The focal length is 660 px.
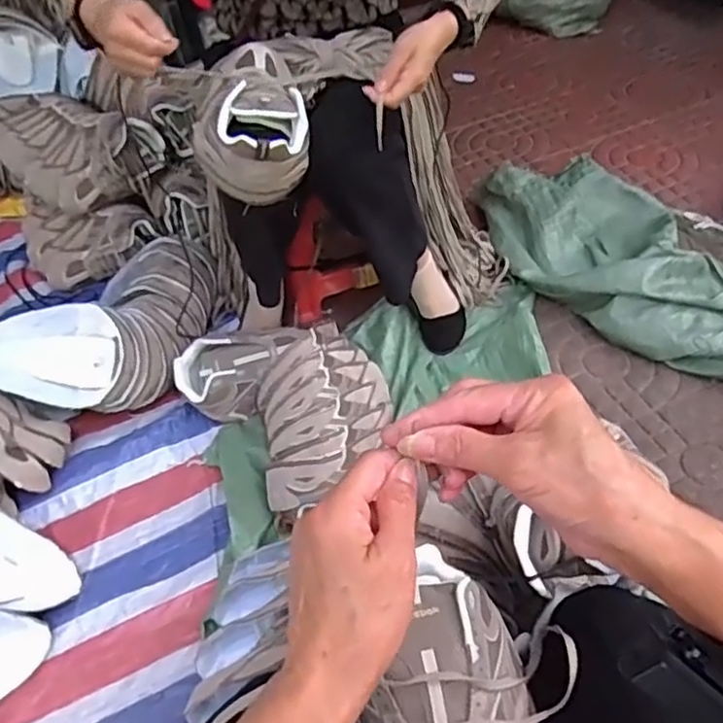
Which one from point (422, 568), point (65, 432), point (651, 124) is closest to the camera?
point (422, 568)

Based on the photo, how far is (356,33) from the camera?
0.971 m

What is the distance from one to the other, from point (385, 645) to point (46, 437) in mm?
939

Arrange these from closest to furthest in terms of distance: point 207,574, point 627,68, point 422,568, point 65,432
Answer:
point 422,568
point 207,574
point 65,432
point 627,68

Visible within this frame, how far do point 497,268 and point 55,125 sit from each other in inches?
36.88

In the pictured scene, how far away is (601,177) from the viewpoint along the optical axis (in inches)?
55.03

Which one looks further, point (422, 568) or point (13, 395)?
point (13, 395)

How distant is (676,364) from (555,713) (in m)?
0.777

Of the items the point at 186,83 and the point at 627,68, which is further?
the point at 627,68

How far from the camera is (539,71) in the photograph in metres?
1.870

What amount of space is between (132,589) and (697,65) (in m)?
1.903

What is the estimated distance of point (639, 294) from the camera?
1149 millimetres

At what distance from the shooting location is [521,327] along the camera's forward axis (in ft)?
3.834

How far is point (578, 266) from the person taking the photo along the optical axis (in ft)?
4.384

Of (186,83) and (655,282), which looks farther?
(186,83)

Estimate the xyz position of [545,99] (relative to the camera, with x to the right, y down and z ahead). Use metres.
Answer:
(0.495, -0.704, 1.774)

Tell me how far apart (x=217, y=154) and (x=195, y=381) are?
439 millimetres

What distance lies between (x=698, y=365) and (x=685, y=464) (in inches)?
7.57

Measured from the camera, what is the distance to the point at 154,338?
3.695 feet

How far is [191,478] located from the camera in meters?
1.101

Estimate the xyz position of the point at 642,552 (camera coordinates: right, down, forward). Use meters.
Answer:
(0.128, 0.087, 0.301)

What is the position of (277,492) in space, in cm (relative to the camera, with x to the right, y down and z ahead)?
(-12.2, 18.9, 95.6)

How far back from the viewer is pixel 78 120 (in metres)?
1.318
